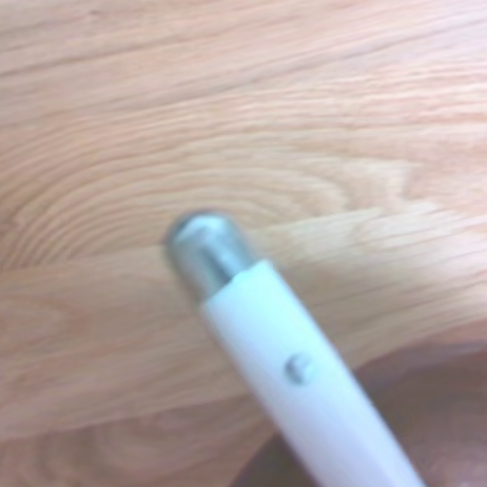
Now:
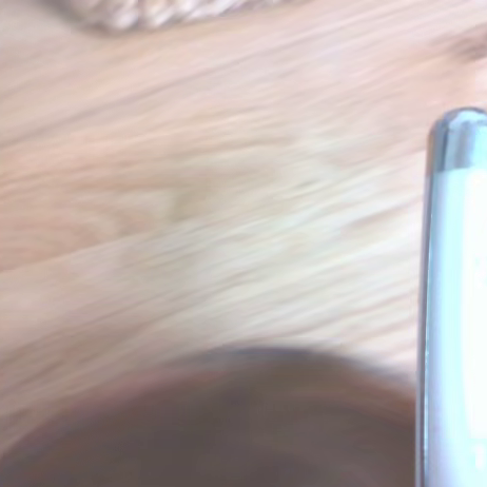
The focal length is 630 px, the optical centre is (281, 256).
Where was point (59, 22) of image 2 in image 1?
out of view
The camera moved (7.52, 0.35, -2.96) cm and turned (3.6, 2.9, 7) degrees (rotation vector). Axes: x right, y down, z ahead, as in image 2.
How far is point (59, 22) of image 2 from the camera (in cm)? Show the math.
In image 1: out of view, so can't triangulate
Depth by eye: about 29.7 cm
